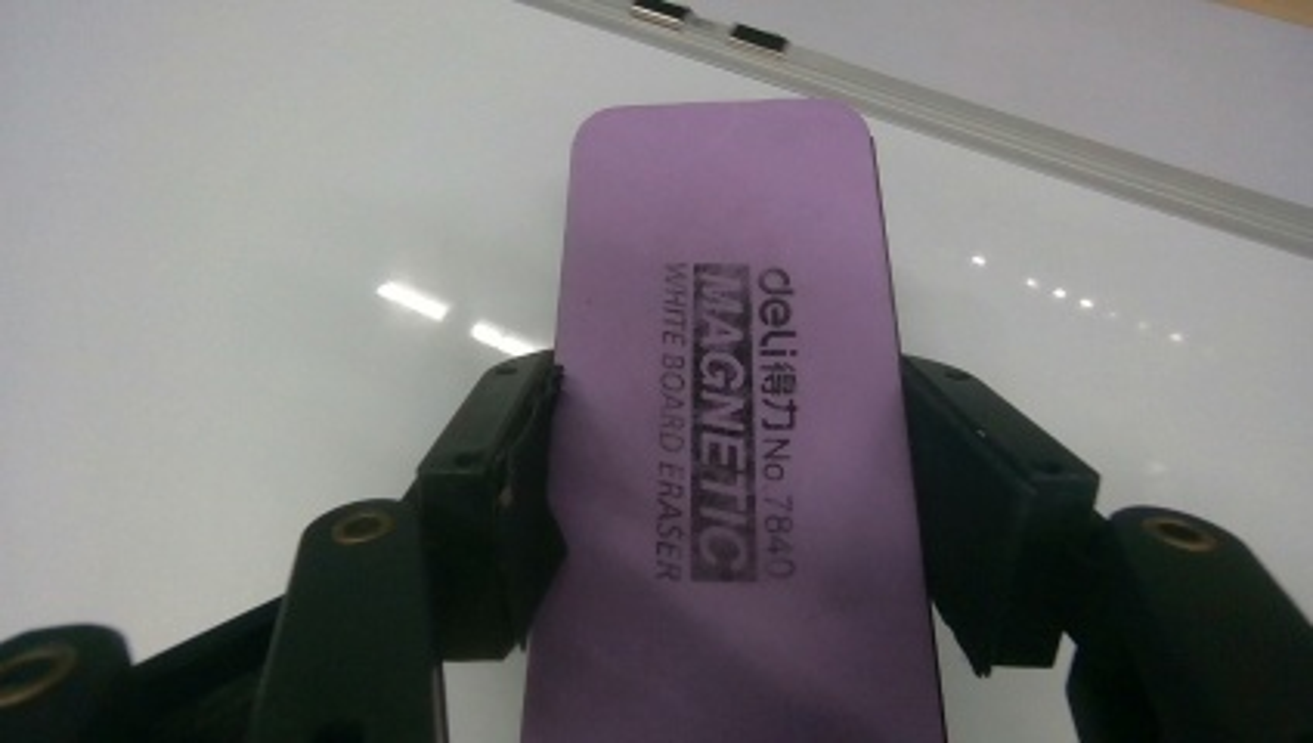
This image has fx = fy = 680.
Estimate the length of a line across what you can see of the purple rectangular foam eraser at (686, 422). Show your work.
True size ~ 4.3 cm
Edges: (555, 422), (902, 422)
Size in the image = 902 - 555 = 347 px
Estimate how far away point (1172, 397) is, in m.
0.16
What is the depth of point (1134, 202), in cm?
19.0
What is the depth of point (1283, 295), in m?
0.18
